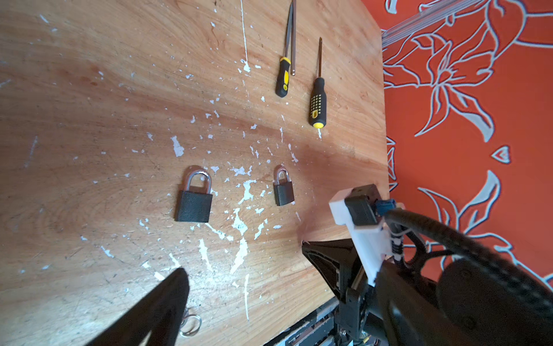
Q: To grab the small dark padlock seen at 194,202, do I steer left or right?
A: left
Q: Tool tip moves 150mm along its heading. Still short of the small dark padlock seen at 194,202 afterwards?
A: No
Q: Before grasping the screwdriver seen at 317,106, what lateral and vertical alignment move is needed in millimeters? A rough figure will do.
A: right by 69; up by 23
Q: If I'm looking through this camera, how far away is the screwdriver seen at 317,106 in millimeters? A rough figure will do.
A: 342
